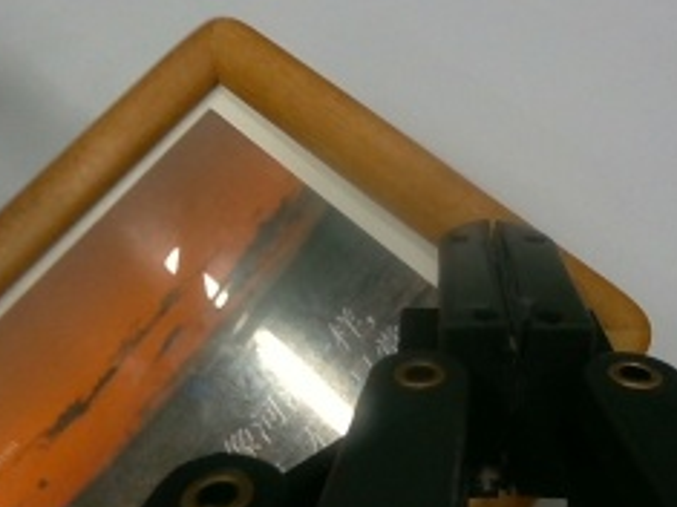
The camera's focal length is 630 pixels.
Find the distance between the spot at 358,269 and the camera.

12.2 centimetres

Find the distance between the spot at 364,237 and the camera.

12.3 centimetres

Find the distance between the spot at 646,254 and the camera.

17.5 centimetres

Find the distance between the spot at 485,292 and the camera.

8.1 centimetres

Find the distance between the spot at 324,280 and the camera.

12.3 centimetres

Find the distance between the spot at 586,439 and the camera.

6.7 centimetres

